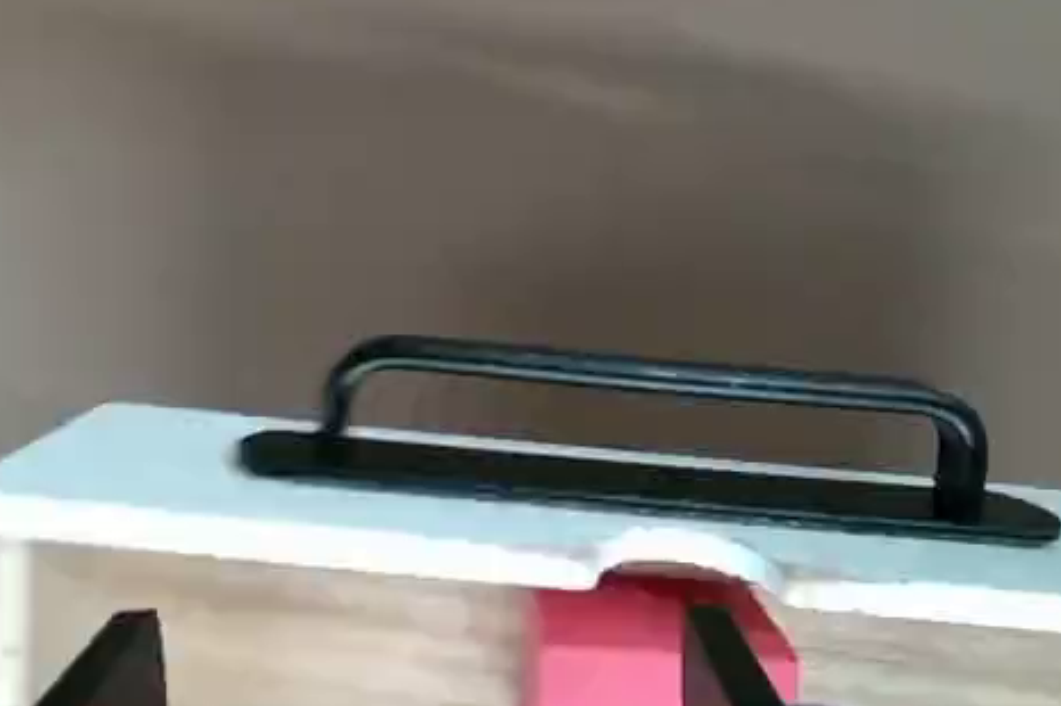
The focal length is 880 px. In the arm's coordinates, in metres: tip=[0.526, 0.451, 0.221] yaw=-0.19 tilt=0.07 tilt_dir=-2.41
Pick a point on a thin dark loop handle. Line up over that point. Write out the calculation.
Thin dark loop handle: at (659, 413)
Where the gripper would land: (446, 526)
Error right in the image ≈ 0.074 m
Error up in the image ≈ -0.029 m (measured in the arm's xy plane; from this camera angle, the point appears above the landing spot)
Image right, in the arm's axes = (cos(yaw), sin(yaw)) = (cos(-0.19), sin(-0.19)) = (0.982, -0.189)
Image up, in the arm's axes = (-sin(yaw), cos(yaw)) = (0.189, 0.982)
Move = error right · image right + error up · image up = 0.074 · (0.982, -0.189) + (-0.029) · (0.189, 0.982) = (0.067, -0.042) m
New position = tip + move = (0.526, 0.451) + (0.067, -0.042) = (0.593, 0.409) m
Length of the move = √(0.067² + (-0.042)²) = 0.079 m
Lined up to begin with (within 0.02 m)? 0.079 ≥ 0.02, so no
